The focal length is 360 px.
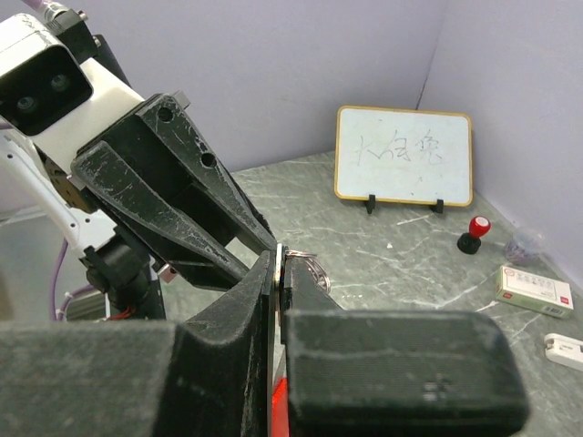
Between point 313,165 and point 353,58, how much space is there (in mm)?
257

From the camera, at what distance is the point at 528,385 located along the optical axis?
53.3 centimetres

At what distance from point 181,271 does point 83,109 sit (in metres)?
0.106

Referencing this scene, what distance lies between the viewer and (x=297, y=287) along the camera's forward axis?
10.6 cm

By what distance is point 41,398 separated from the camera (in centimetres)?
3.1

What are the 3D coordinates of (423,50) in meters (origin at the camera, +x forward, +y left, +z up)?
(0.855, -0.300, 0.398)

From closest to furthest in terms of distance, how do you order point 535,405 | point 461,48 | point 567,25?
point 535,405
point 567,25
point 461,48

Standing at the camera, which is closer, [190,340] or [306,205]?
[190,340]

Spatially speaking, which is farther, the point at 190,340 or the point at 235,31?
the point at 235,31

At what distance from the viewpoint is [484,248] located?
716 millimetres

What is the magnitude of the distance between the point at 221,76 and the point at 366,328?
74.4cm

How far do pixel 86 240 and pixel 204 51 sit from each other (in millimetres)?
398

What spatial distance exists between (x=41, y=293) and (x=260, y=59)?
58.5 centimetres

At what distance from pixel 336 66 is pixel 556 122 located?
1.450ft

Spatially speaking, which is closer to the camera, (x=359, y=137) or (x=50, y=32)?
(x=50, y=32)

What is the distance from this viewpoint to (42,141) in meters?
0.183

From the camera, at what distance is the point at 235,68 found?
2.309 feet

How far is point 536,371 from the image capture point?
54.8 cm

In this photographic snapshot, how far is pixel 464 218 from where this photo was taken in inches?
30.40

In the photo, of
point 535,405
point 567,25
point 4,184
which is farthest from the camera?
point 4,184

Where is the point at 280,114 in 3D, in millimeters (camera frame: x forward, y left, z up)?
(818, 42, 232)

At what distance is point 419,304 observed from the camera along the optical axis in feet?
2.047

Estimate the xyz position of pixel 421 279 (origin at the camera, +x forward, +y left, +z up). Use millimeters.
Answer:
(660, -227, -117)
